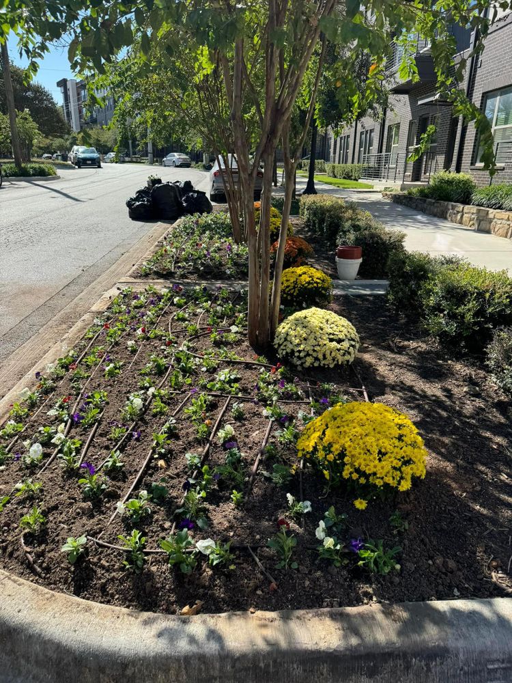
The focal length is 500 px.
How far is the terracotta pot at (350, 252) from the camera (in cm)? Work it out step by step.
Endpoints: (336, 252), (362, 253)
Real size ≈ 33.7 cm
Size in pixels = sqrt((362 - 336)^2 + (253 - 252)^2) = 26 px
Depth = focal length * real size / size in pixels = 500 * 33.7 / 26 = 648.1 cm
